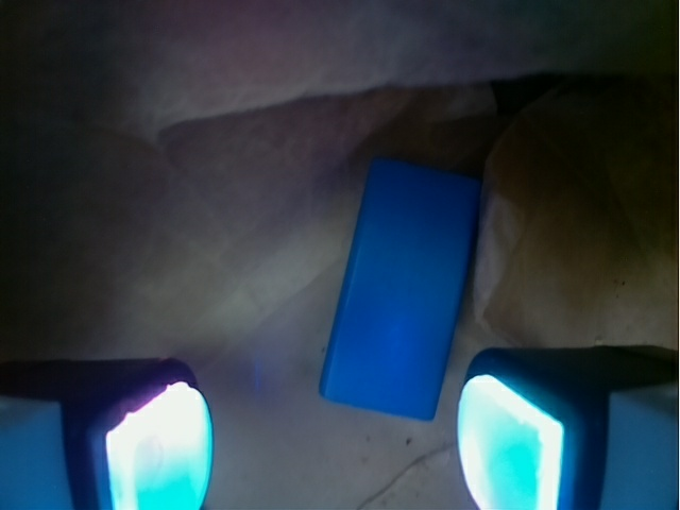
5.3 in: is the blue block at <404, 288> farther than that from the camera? no
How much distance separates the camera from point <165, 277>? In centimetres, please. 10.1 cm
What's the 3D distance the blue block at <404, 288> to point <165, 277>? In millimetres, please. 67 mm
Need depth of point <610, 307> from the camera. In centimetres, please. 9.6 cm
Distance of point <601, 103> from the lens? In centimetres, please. 8.9 cm
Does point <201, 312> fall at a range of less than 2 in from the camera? no
